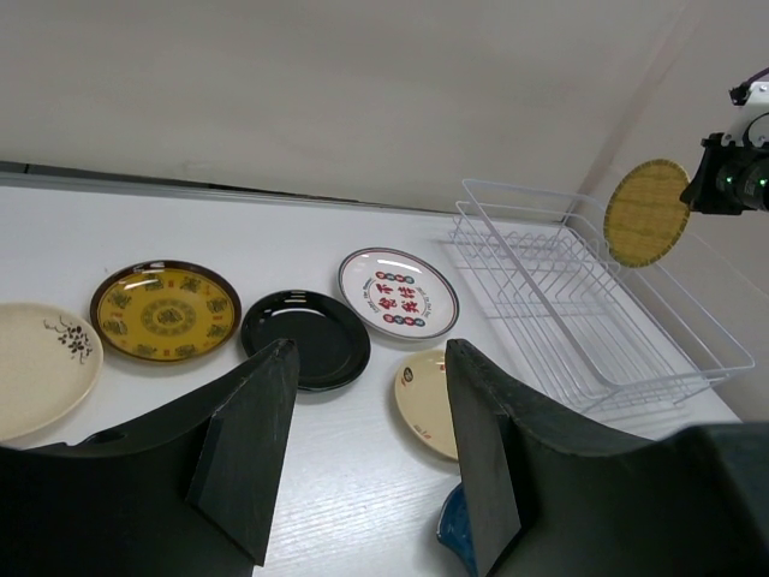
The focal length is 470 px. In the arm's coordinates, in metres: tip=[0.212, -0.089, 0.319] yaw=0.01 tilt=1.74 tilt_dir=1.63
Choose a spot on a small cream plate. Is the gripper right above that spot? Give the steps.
Small cream plate: at (52, 355)
Spot straight below the gripper: below the image
Offset right in the image ≈ -0.223 m
Offset up in the image ≈ 0.190 m
Image right, in the arm's axes = (cos(yaw), sin(yaw)) = (cos(0.01), sin(0.01)) = (1.000, 0.010)
Image up, in the arm's axes = (-sin(yaw), cos(yaw)) = (-0.010, 1.000)
Move = offset right × image right + offset up × image up = -0.223 × (1.000, 0.010) + 0.190 × (-0.010, 1.000) = (-0.225, 0.188) m
Target = tip + move = (0.212, -0.089) + (-0.225, 0.188) = (-0.013, 0.099) m
Length of the move = √((-0.225)² + 0.188²) = 0.293 m
Lined up (within 0.02 m)? 0.293 ≥ 0.02, so no
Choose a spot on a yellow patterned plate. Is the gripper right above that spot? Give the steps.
Yellow patterned plate: at (164, 311)
Spot straight below the gripper: below the image
Offset right in the image ≈ -0.151 m
Offset up in the image ≈ 0.274 m
Image right, in the arm's axes = (cos(yaw), sin(yaw)) = (cos(0.01), sin(0.01)) = (1.000, 0.010)
Image up, in the arm's axes = (-sin(yaw), cos(yaw)) = (-0.010, 1.000)
Move = offset right × image right + offset up × image up = -0.151 × (1.000, 0.010) + 0.274 × (-0.010, 1.000) = (-0.154, 0.272) m
Target = tip + move = (0.212, -0.089) + (-0.154, 0.272) = (0.058, 0.183) m
Length of the move = √((-0.154)² + 0.272²) = 0.313 m
Lined up (within 0.02 m)? 0.313 ≥ 0.02, so no
